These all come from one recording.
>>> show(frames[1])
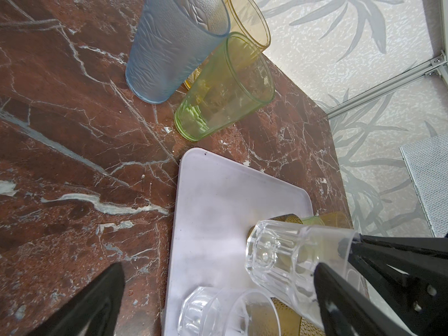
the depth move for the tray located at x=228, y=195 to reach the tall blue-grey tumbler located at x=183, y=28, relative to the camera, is closer
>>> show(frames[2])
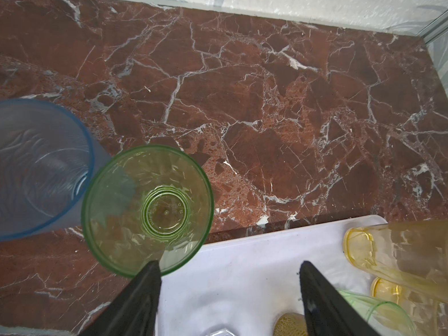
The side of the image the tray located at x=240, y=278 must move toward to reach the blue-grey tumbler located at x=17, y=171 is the left.
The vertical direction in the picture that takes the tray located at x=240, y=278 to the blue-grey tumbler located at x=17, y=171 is up.
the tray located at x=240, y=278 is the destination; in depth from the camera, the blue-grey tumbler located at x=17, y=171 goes farther
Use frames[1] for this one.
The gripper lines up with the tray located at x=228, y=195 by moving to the right.
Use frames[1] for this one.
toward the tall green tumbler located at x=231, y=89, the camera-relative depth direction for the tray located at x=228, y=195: closer
